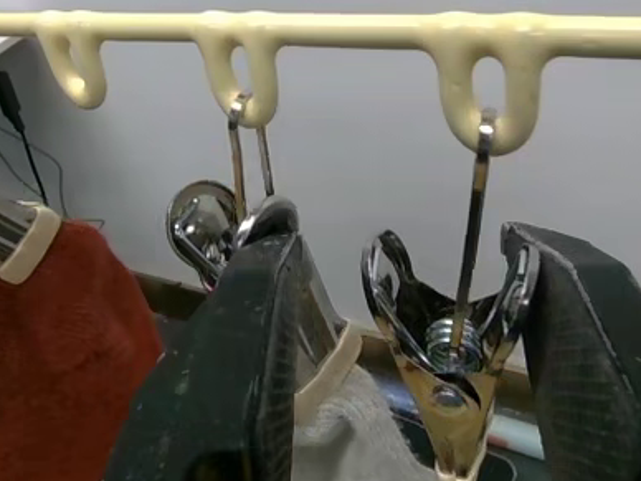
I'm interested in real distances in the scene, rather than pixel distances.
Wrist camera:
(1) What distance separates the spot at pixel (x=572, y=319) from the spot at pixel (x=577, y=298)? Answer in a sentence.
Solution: The distance separating the spot at pixel (x=572, y=319) and the spot at pixel (x=577, y=298) is roughly 3 mm.
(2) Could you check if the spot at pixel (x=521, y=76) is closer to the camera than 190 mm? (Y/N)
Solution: Y
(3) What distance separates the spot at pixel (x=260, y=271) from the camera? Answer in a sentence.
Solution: The z-distance from the camera to the spot at pixel (x=260, y=271) is 84 mm.
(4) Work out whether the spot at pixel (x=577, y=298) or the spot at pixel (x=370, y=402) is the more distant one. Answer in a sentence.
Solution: Between the spot at pixel (x=577, y=298) and the spot at pixel (x=370, y=402), the one lying at greater depth is the spot at pixel (x=370, y=402).
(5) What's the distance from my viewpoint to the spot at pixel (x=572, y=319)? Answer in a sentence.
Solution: From where the picture was taken, the spot at pixel (x=572, y=319) is about 79 mm away.
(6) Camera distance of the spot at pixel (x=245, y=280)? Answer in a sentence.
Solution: The range from the camera to the spot at pixel (x=245, y=280) is 82 mm.
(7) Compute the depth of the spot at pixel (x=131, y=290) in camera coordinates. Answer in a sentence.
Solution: The depth of the spot at pixel (x=131, y=290) is 219 mm.
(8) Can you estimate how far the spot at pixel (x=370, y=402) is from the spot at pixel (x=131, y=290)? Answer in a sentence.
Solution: The spot at pixel (x=370, y=402) lies at a distance from the spot at pixel (x=131, y=290) of about 102 mm.
